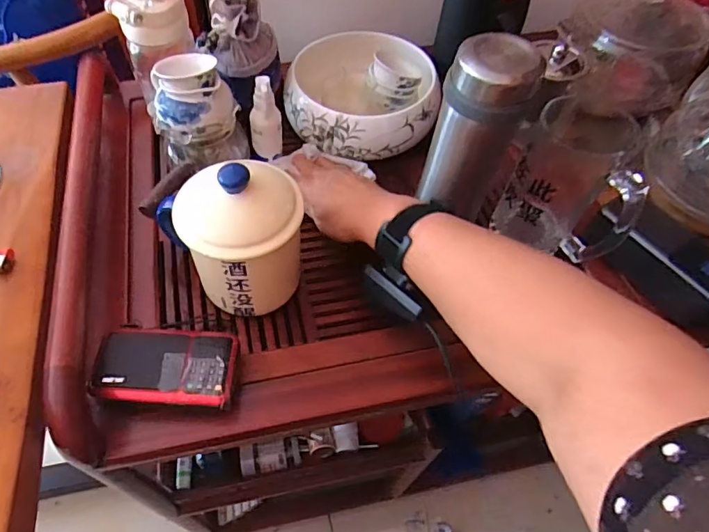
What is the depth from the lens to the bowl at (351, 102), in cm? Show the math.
Opposite edges: (283, 95), (441, 95)
Actual span across the line of sight ≈ 19.0 cm
Apparent span = 441 - 283 = 158 px
Focal length ≈ 480 px
Distance = focal length × actual span / apparent span = 480 × 19.0 / 158 = 57.7 cm
